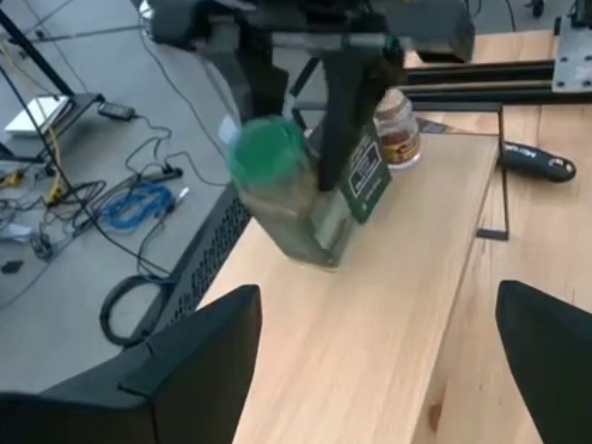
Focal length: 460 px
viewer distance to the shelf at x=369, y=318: 12.4 inches
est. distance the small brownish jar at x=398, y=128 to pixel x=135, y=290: 63.5 inches
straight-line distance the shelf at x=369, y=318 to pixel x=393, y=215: 3.7 inches
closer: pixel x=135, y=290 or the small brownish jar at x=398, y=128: the small brownish jar at x=398, y=128
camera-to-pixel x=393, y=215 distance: 14.5 inches
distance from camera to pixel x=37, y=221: 94.0 inches
